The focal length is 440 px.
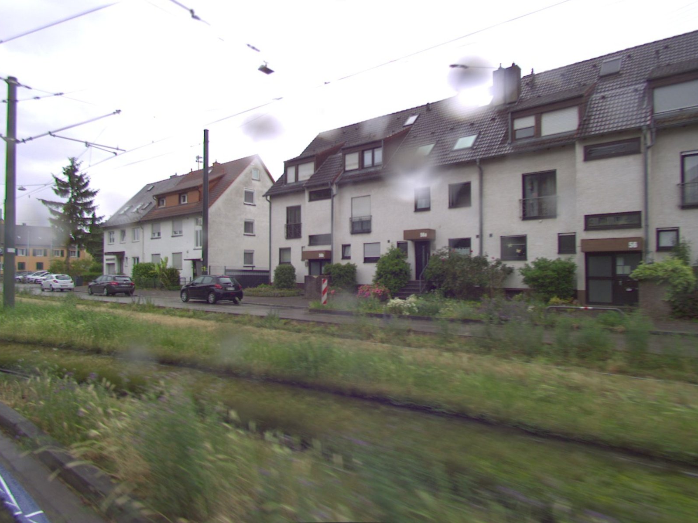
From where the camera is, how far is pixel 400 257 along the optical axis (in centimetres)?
2293

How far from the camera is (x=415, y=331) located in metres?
9.91

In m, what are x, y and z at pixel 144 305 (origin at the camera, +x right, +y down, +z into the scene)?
(-8.15, 1.69, 17.24)

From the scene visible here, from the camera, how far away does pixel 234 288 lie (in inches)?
874

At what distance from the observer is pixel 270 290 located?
2800cm

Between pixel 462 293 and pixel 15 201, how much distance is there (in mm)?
16993

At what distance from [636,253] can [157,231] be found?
38064 mm

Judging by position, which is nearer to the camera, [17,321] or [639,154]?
[17,321]

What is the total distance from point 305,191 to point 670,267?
796 inches

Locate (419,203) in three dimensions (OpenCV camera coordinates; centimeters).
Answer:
(379, -306, 2346)

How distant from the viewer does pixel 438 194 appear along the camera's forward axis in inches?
892

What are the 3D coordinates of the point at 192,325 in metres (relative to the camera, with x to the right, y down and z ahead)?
(-4.26, 1.71, 11.80)

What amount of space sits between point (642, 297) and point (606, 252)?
324cm

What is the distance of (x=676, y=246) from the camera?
1612 cm

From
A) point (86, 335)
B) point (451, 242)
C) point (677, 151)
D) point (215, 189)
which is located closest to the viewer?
point (86, 335)

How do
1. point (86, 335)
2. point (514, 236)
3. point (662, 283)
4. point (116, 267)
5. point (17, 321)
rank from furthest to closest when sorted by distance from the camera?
point (116, 267)
point (514, 236)
point (662, 283)
point (17, 321)
point (86, 335)

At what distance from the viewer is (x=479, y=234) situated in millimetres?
21265

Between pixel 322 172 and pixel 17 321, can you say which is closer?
pixel 17 321

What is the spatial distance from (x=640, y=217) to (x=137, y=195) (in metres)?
50.9

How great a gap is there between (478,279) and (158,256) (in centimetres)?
3263

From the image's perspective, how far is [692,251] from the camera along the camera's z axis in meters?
16.1

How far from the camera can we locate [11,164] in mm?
12839

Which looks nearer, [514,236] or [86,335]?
[86,335]
